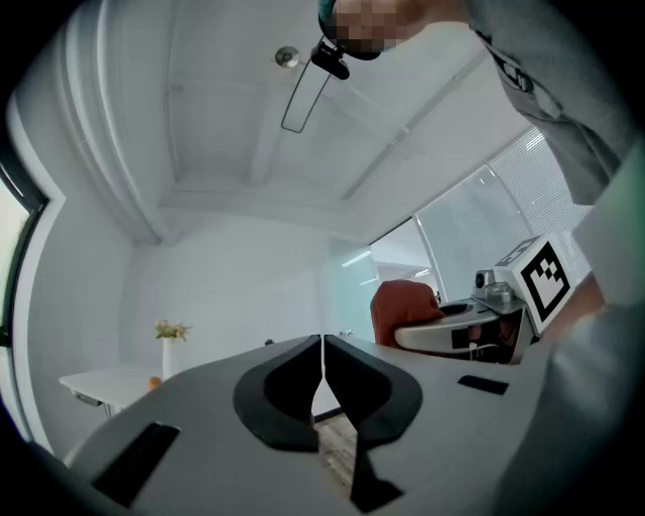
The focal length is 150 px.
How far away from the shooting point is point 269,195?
6.584 feet

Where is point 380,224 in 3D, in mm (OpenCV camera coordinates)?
(878, -542, 2194)

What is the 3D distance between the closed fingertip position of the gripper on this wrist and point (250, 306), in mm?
1532

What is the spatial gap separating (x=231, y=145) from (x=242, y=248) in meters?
1.45

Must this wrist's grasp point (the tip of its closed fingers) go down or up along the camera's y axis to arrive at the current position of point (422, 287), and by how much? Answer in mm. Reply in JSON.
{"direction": "up", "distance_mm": 22}

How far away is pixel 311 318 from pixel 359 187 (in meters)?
2.22

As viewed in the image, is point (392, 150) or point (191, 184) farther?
point (392, 150)

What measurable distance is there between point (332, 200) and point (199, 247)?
6.885 ft

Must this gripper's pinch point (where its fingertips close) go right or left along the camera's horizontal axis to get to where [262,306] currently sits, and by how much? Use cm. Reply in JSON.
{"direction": "left", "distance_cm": 61.5}

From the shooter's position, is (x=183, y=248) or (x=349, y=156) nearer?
(x=183, y=248)

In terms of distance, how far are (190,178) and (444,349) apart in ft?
8.77

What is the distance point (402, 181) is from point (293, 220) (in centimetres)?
157.9

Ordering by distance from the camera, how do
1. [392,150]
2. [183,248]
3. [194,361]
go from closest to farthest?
[194,361], [183,248], [392,150]

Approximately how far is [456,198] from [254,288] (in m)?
2.40

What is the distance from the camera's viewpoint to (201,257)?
1.32m

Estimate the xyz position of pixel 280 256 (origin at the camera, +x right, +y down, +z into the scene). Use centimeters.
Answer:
(-48.7, -4.0, 173.4)

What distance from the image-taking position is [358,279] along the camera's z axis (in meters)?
2.12

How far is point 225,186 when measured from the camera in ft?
5.73

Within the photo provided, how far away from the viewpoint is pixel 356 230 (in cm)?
248.1

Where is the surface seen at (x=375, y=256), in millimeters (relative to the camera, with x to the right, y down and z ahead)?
(905, -58, 2523)

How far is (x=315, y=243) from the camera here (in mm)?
2015

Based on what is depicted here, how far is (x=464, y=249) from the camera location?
49.31 inches

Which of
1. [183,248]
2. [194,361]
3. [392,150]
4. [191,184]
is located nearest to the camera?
[194,361]

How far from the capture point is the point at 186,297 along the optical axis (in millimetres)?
1138

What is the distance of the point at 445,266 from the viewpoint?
1.42 metres

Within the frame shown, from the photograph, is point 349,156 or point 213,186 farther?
point 349,156

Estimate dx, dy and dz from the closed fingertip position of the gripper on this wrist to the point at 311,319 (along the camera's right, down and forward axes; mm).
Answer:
(-126, 617, 1516)
